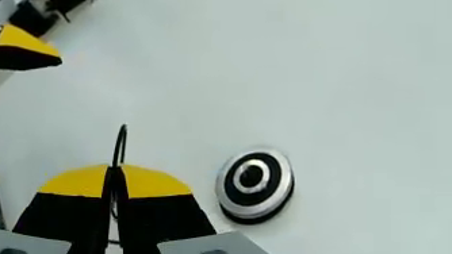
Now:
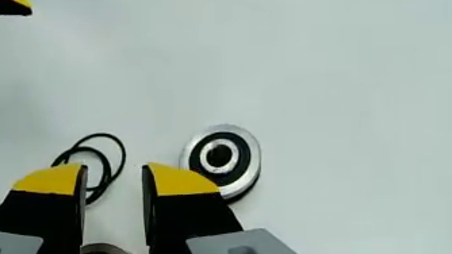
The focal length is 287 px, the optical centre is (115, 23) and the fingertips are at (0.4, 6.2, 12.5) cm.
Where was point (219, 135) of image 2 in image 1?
[251, 156]
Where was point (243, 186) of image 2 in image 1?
[274, 204]
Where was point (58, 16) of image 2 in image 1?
[89, 63]
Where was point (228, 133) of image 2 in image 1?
[258, 153]
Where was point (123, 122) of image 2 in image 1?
[162, 154]
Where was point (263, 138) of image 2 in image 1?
[293, 153]
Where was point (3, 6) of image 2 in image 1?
[32, 59]
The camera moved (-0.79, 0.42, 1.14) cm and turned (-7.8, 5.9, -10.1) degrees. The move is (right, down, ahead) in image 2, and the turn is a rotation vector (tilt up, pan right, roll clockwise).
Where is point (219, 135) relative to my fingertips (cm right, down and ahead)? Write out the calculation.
Match in image 1: (251, 156)
Lens distortion: too large to triangulate
Depth by eye ≈ 13.4 cm
Right of the camera ≈ 5.4 cm
Down from the camera ≈ 5.8 cm
Offset = (right, down, depth) − fingertips = (5.4, 5.8, 13.4) − (0.4, 6.2, 12.5) = (5.0, -0.4, 0.9) cm
Between the fingers? no
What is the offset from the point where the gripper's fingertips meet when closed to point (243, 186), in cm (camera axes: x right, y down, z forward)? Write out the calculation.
Match in image 1: (274, 204)
Lens distortion: too large to triangulate
Depth by eye ≈ 10.8 cm
Right of the camera ≈ 6.0 cm
Down from the camera ≈ 7.5 cm
Offset = (right, down, depth) − fingertips = (6.0, 7.5, 10.8) − (0.4, 6.2, 12.5) = (5.6, 1.3, -1.7) cm
Between the fingers? no
